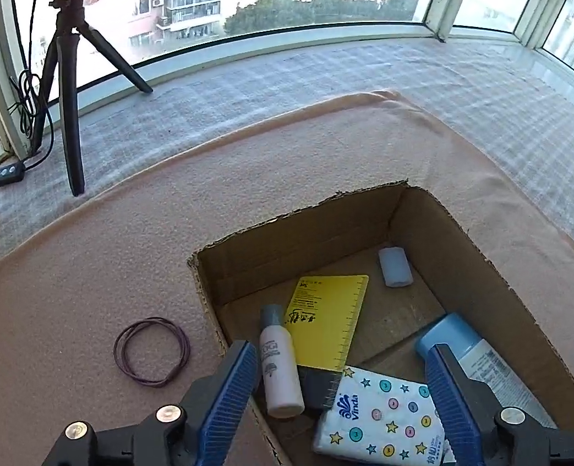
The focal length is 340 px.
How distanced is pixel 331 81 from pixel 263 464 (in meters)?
0.470

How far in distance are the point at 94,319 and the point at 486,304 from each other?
28.5cm

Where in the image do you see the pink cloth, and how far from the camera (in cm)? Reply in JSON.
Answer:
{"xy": [65, 268], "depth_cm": 24.4}

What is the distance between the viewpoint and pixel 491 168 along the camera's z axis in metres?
0.363

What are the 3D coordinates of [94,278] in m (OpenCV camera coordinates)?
(-0.157, 0.033, 0.241)

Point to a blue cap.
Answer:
(455, 339)

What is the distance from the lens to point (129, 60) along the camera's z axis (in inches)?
16.42

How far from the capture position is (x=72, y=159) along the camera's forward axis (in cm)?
28.2

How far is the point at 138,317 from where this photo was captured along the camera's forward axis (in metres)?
0.225

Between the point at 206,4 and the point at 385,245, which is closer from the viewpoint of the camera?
the point at 385,245

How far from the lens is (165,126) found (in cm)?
36.8

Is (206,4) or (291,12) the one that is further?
(291,12)

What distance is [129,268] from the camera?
249mm

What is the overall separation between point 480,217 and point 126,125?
0.416m

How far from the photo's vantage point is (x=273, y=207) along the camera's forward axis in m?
0.296

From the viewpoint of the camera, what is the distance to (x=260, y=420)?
13.4 centimetres

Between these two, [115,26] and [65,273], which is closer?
[65,273]

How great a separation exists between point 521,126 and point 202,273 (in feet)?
1.894

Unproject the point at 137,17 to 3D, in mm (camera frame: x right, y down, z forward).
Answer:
(-224, -305, 379)

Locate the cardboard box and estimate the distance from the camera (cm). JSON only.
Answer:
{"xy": [285, 235], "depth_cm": 21.5}
